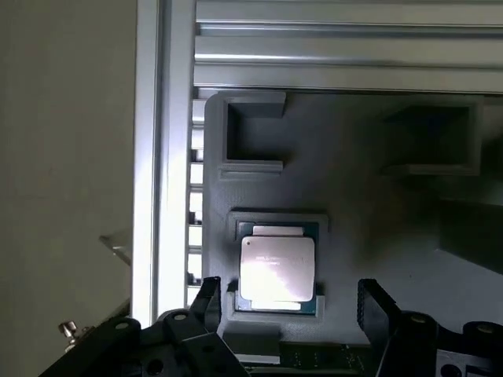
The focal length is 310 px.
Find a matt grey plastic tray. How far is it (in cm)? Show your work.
Location: (377, 195)
Edges: (352, 93), (352, 342)
Apparent span = 342 - 93 = 249 px
True span ≈ 14.9 cm
Depth = focal length * true span / apparent span = 310 * 14.9 / 249 = 18.6 cm
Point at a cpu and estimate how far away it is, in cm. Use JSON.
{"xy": [276, 267], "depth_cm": 17.1}
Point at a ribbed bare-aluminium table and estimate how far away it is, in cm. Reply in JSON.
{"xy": [314, 48], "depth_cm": 18.6}
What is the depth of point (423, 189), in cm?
18.0
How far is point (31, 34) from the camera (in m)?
1.037
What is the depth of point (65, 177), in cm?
104.6
